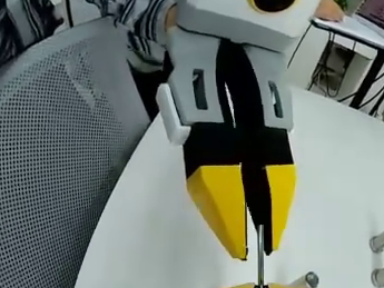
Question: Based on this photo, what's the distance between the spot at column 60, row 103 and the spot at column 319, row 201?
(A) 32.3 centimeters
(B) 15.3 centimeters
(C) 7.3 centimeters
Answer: A

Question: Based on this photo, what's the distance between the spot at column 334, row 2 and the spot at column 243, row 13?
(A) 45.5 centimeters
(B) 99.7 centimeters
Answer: A

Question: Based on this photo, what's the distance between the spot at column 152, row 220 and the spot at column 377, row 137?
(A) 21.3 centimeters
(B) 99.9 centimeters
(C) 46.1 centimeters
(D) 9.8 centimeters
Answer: C

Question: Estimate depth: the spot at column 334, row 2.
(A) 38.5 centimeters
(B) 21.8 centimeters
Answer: A

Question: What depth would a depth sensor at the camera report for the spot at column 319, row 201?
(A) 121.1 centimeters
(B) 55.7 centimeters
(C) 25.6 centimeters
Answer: C

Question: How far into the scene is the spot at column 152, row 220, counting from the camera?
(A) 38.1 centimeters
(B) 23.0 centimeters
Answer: B

